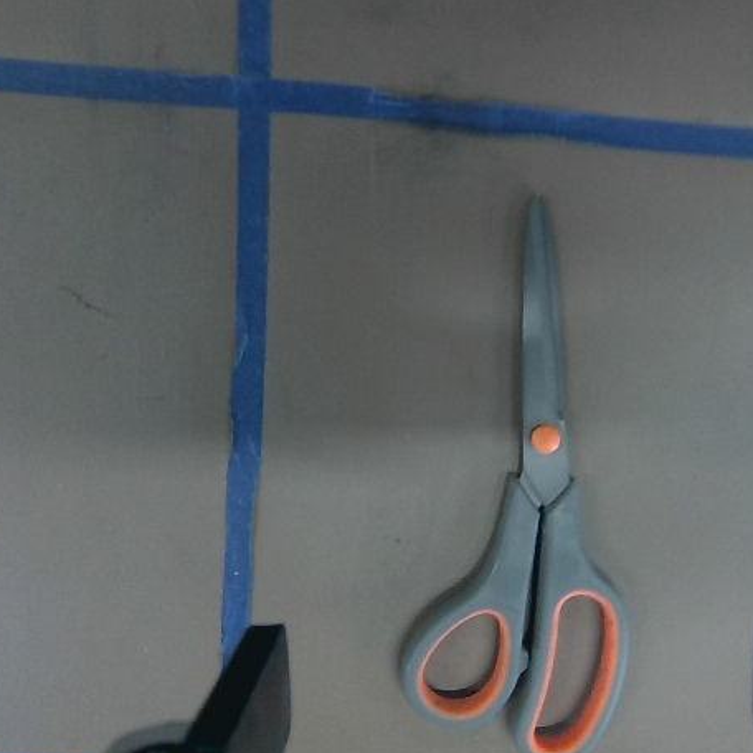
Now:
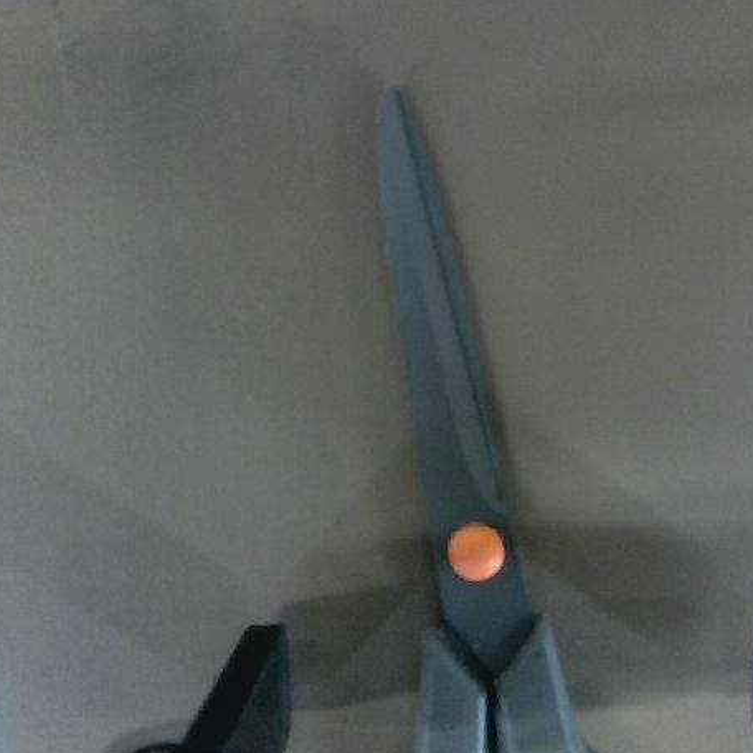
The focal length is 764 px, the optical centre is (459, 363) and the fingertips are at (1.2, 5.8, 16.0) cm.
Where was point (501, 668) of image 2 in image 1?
[550, 503]
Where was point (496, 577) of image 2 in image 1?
[555, 452]
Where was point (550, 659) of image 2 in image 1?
[579, 503]
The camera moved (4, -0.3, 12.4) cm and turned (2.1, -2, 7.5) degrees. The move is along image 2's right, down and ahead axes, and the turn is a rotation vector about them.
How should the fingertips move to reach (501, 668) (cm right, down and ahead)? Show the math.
In image 1: (550, 503)
Lens distortion: small
Corrected for the turn = (550, 503) rotated by (-2.1, 2, -7.5) degrees = (597, 518)
Disparity in y = 518 − 668 = -150 px
Pixels from centre = 518 − 363 = 155 px
Depth = (focal length × move down − pixels from centre × move ahead) ÷ disparity = (764 × (-0.3) − 155 × 12.4) ÷ (-150) = (-229.2 − 1922) ÷ (-150) = -2151.2 ÷ (-150) = 14.3 cm
Right of the camera = (x − centre x) × depth ÷ focal length = (501 − 459) × 14.3 ÷ 764 = 0.8 cm
Down from the camera = (y − centre y) × depth ÷ focal length = (668 − 363) × 14.3 ÷ 764 = 5.7 cm
From the fingertips = (right, down, depth) − fingertips = (0.8, 5.7, 14.3) − (1.2, 5.8, 16.0) = (-0.4, -0.1, -1.7) cm
Between the fingers? yes
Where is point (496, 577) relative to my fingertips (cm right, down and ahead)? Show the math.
In image 1: (555, 452)
Lens distortion: small
Corrected for the turn = (555, 452) rotated by (-2.1, 2, -7.5) degrees = (595, 466)
Disparity in y = 466 − 577 = -111 px
Pixels from centre = 466 − 363 = 103 px
Depth = (focal length × move down − pixels from centre × move ahead) ÷ disparity = (764 × (-0.3) − 103 × 12.4) ÷ (-111) = (-229.2 − 1277.2) ÷ (-111) = -1506.4 ÷ (-111) = 13.6 cm
Right of the camera = (x − centre x) × depth ÷ focal length = (496 − 459) × 13.6 ÷ 764 = 0.7 cm
Down from the camera = (y − centre y) × depth ÷ focal length = (577 − 363) × 13.6 ÷ 764 = 3.8 cm
From the fingertips = (right, down, depth) − fingertips = (0.7, 3.8, 13.6) − (1.2, 5.8, 16.0) = (-0.5, -2.0, -2.4) cm
Between the fingers? no
